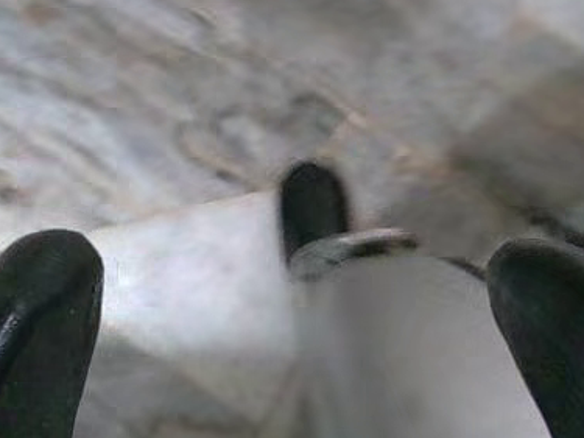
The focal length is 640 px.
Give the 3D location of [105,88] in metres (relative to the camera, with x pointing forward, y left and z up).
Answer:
(0.624, 0.186, 0.130)

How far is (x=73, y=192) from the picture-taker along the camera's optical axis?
2.069 ft

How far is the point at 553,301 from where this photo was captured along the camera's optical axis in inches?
3.45

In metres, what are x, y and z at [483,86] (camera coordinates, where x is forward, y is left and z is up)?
(0.623, -0.186, 0.129)

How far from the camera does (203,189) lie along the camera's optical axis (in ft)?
2.062

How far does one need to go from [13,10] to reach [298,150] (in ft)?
1.035

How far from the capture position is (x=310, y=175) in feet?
2.043

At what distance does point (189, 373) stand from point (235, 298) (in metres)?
0.092

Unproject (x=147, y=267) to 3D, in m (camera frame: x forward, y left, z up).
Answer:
(0.634, 0.146, -0.049)

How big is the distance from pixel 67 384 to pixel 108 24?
23.50 inches

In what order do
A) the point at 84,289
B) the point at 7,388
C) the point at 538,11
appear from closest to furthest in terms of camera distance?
the point at 7,388 → the point at 84,289 → the point at 538,11

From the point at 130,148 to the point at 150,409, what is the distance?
0.267 metres

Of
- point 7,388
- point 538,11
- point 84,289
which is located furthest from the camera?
point 538,11

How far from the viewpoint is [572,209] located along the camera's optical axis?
0.629 meters

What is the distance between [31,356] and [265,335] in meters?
0.576

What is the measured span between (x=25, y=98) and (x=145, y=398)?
1.070ft

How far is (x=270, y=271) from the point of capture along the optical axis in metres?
0.632

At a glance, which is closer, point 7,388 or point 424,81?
point 7,388

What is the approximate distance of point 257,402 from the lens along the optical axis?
2.109 ft

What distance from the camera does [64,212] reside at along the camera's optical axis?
0.632 m

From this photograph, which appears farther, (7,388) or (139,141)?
(139,141)

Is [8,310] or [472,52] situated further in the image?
[472,52]

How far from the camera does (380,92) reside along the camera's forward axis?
62.3 centimetres
